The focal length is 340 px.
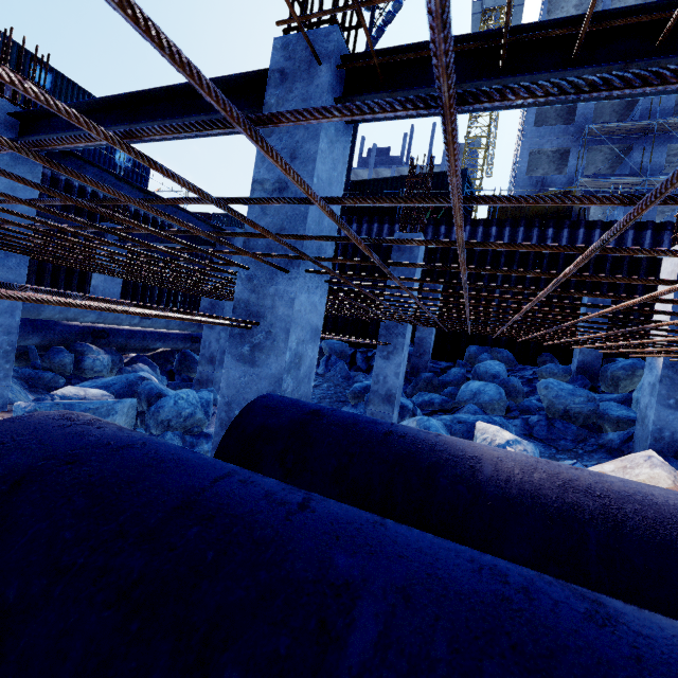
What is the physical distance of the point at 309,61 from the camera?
9.22 feet

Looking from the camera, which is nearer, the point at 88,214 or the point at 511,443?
the point at 511,443

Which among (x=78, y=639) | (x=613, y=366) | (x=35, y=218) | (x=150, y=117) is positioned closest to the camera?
(x=78, y=639)

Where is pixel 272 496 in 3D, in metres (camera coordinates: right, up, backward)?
(-0.13, -0.32, -0.68)

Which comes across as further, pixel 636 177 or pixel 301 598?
pixel 636 177

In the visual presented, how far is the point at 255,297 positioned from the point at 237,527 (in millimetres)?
2473

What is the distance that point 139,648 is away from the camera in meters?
0.44

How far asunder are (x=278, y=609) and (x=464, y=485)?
32.7 inches

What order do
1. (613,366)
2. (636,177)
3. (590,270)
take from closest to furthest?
(613,366)
(590,270)
(636,177)

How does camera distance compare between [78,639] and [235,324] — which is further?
[235,324]

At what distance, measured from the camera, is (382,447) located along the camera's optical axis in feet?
4.17

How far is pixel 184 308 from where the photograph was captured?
25.2m

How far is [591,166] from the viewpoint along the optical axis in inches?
1163

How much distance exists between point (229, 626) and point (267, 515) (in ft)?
0.58

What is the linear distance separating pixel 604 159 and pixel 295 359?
1462 inches

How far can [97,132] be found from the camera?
0.92 meters

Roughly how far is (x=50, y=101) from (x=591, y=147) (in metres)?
35.6

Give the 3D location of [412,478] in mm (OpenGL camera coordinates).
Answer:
(252, -476, -1159)

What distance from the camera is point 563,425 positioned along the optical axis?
7.70m

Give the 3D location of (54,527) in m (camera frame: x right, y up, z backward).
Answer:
(-0.49, -0.33, -0.59)

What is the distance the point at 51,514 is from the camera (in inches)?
23.9

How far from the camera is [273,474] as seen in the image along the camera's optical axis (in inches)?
50.2

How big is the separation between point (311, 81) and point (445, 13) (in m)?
2.92
